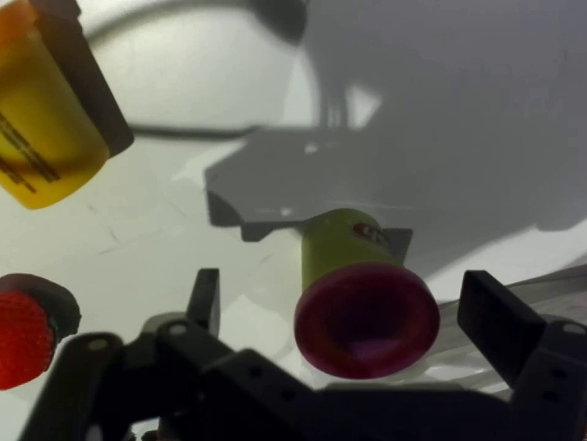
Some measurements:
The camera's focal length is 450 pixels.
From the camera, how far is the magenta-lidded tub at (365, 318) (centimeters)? 16.5 cm
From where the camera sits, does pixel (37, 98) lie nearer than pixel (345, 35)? yep
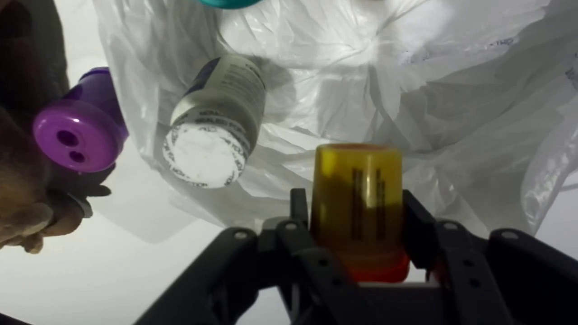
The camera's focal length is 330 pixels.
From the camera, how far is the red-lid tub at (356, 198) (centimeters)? 14.5 cm
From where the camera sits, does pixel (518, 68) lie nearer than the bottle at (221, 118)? nope
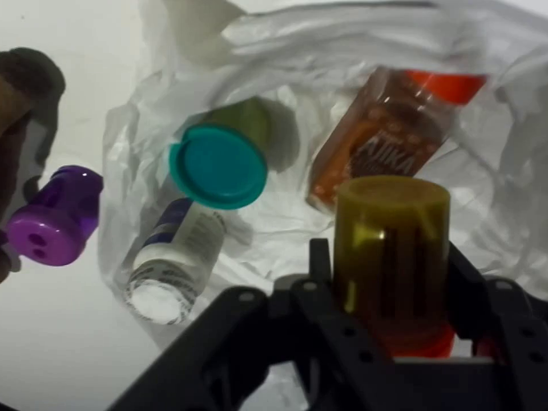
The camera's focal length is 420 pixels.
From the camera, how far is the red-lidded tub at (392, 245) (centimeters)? 12.7 cm
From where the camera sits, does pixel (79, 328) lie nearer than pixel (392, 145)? nope
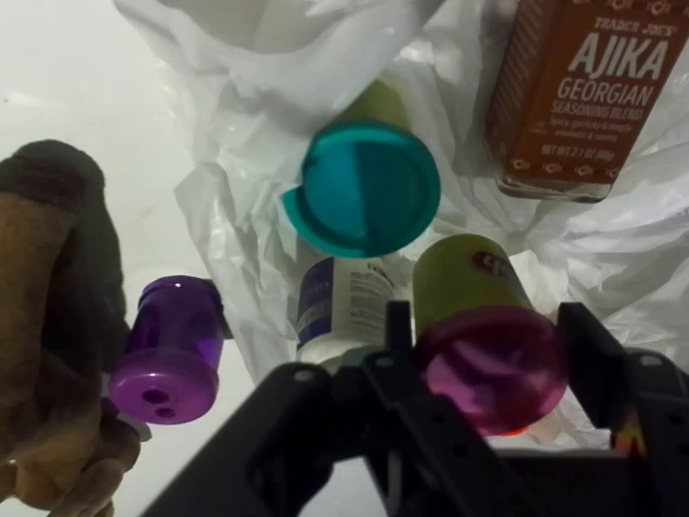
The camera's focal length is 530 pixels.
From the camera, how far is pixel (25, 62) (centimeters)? 19.6 cm
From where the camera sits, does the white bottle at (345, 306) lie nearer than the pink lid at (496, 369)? nope
